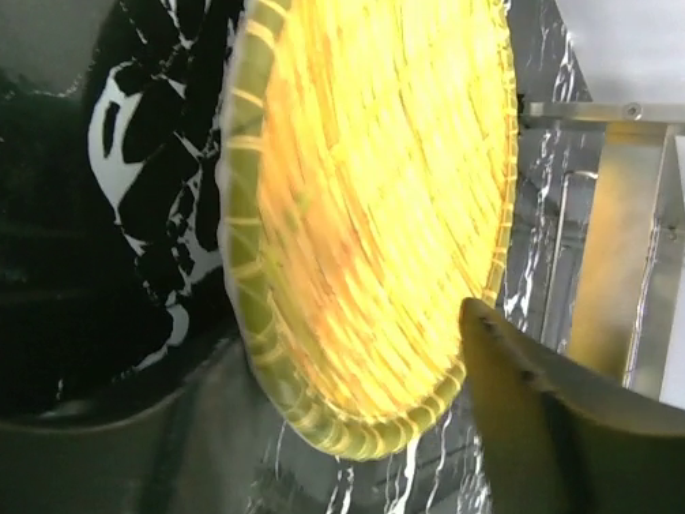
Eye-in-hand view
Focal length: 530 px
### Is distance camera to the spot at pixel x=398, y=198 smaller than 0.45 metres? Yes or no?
Yes

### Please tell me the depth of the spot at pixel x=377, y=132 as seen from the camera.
0.166 metres

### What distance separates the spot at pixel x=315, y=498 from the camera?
0.194 metres

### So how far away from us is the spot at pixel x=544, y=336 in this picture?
0.412 metres

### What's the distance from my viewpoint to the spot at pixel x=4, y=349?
0.103 metres

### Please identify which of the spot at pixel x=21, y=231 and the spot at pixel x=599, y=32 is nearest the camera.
The spot at pixel x=21, y=231

